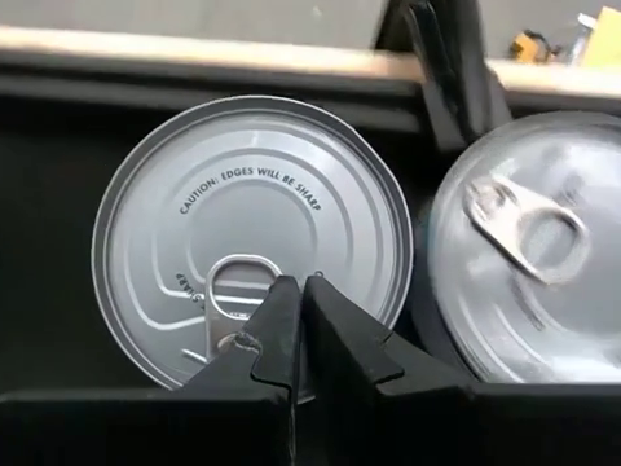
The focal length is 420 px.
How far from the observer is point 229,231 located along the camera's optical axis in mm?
110

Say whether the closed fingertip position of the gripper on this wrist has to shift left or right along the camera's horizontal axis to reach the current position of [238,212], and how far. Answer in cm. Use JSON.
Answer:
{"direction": "left", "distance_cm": 1.9}

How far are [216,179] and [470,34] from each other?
8.5 cm

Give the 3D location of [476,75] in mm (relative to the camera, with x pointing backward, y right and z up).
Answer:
(-126, 48, 46)

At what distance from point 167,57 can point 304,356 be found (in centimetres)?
10.6

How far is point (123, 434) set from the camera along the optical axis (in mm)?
34

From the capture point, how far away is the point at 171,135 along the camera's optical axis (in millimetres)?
113

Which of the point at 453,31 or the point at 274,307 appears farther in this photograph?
the point at 453,31

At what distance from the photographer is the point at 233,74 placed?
0.444 ft

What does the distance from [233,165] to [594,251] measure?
0.306ft

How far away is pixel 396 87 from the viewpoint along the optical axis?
13.6cm

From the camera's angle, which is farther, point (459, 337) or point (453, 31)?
point (453, 31)

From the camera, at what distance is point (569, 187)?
4.51 inches

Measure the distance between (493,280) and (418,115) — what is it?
57 mm

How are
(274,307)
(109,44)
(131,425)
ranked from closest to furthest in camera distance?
(131,425)
(274,307)
(109,44)

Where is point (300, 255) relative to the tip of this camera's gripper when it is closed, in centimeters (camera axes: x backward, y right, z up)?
(-0.1, -0.3, 1.2)

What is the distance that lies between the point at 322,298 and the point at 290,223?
0.085 feet

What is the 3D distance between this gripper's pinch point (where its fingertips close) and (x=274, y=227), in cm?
2.2

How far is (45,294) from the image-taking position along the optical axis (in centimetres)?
13.4

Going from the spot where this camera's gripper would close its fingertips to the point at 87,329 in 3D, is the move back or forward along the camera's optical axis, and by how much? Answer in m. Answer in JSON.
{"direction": "forward", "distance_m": 0.022}

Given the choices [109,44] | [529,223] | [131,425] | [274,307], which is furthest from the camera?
[109,44]

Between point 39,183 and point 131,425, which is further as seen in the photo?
point 39,183

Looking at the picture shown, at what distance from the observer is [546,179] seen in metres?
0.115

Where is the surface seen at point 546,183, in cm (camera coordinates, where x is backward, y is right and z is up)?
(-11.5, 6.1, 1.3)

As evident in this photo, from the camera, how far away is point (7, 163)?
0.475 ft

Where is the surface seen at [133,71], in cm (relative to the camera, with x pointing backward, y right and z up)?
(-13.7, -6.0, 5.5)

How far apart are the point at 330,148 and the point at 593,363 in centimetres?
8.1
